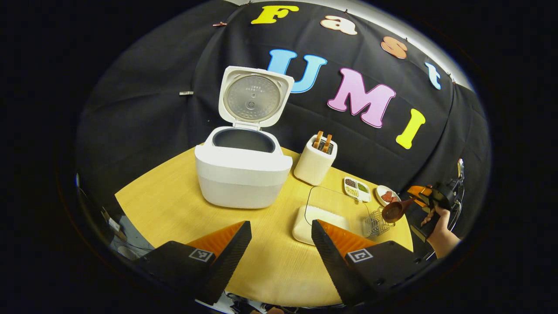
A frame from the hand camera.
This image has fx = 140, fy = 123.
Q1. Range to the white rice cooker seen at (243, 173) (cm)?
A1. 27.3 cm

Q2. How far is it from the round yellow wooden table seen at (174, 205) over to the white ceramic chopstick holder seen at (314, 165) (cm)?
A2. 50.0 cm

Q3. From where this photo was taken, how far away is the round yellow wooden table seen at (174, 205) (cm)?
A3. 30.2 cm

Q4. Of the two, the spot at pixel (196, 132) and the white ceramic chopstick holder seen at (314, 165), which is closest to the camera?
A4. The white ceramic chopstick holder seen at (314, 165)

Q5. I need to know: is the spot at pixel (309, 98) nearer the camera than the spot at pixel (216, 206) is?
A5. No

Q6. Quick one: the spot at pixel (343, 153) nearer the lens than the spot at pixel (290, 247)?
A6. No

